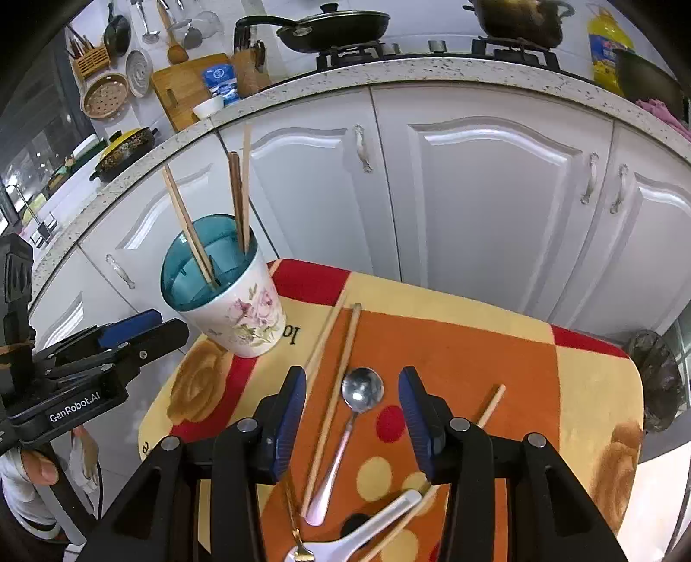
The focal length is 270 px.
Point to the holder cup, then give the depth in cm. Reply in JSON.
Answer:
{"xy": [242, 311], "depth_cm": 24.6}

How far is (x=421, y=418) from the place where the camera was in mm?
81

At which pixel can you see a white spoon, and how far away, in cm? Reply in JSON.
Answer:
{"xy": [372, 532], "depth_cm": 15.5}

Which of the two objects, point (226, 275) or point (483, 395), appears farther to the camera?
point (226, 275)

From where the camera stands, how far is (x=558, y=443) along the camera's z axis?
16.4 centimetres

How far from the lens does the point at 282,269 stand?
403 millimetres

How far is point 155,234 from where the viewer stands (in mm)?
497

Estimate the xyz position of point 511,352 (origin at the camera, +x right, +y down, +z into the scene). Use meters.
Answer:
(0.169, 0.048, 0.235)

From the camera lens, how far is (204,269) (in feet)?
0.924

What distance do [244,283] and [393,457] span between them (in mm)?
207

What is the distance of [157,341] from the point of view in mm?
131

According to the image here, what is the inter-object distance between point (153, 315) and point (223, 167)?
630 millimetres

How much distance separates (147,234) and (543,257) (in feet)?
2.956

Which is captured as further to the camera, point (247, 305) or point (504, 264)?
point (504, 264)

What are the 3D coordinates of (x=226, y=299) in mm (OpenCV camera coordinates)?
(-111, -7, 225)

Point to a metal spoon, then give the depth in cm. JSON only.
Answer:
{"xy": [357, 409], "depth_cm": 23.7}

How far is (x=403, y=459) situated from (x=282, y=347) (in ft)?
0.611

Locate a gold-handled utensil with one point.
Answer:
[301,551]

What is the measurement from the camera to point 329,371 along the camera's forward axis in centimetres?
27.4

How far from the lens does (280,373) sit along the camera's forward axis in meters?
0.286

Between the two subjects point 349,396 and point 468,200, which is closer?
point 349,396
